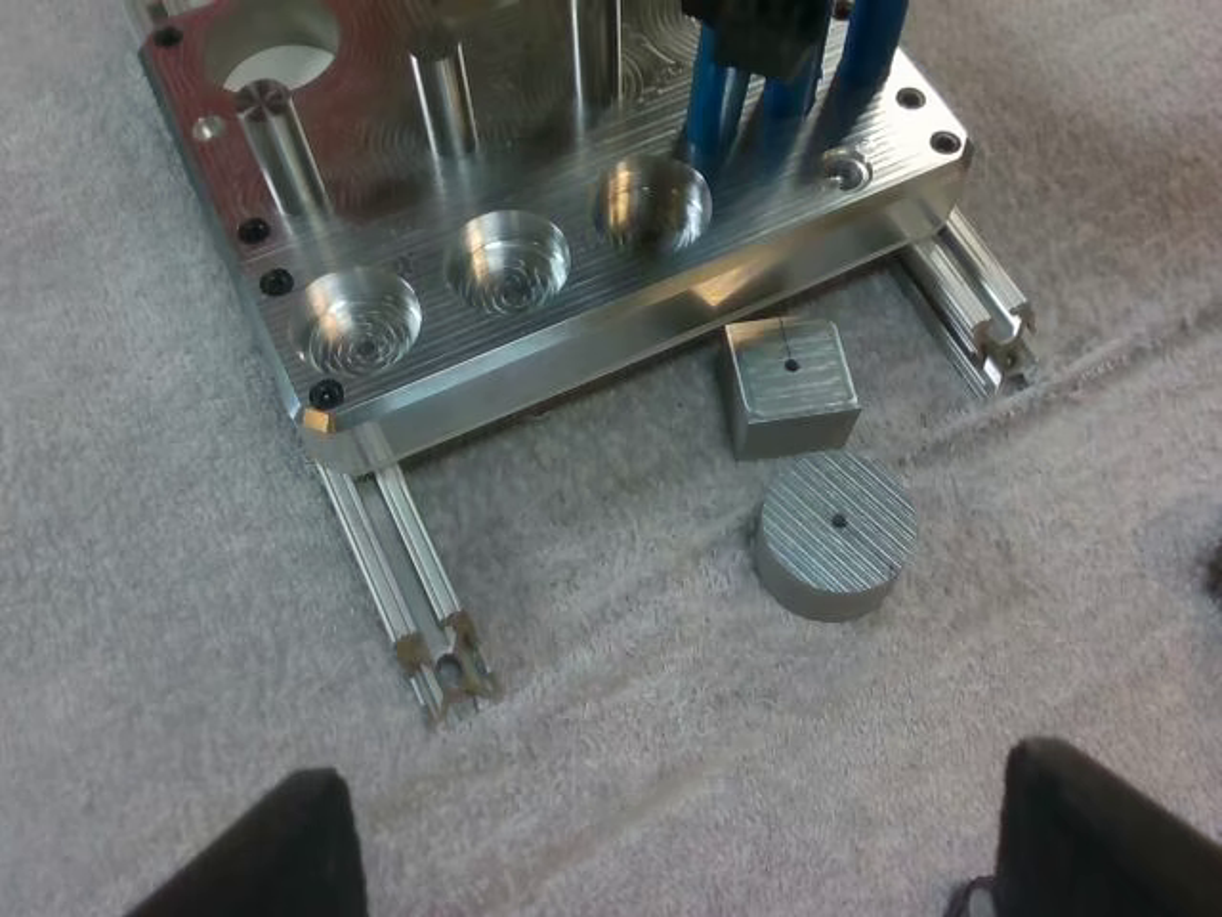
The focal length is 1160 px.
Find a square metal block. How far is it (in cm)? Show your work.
Position in the image: (791, 396)
Edge pixels: (727, 393), (850, 377)
Size in the image = sqrt((850 - 727)^2 + (393 - 377)^2) = 124 px
Actual size: about 4.2 cm
Depth = focal length * actual size / size in the image = 1160 * 4.2 / 124 = 39.3 cm
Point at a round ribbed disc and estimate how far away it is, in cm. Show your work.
Position in the image: (837, 520)
Edge pixels: (793, 612), (868, 462)
Size in the image = sqrt((868 - 793)^2 + (612 - 462)^2) = 168 px
Actual size: about 5.5 cm
Depth = focal length * actual size / size in the image = 1160 * 5.5 / 168 = 38.0 cm
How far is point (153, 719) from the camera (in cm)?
37.0
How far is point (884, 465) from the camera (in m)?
0.410
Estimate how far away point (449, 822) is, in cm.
35.7
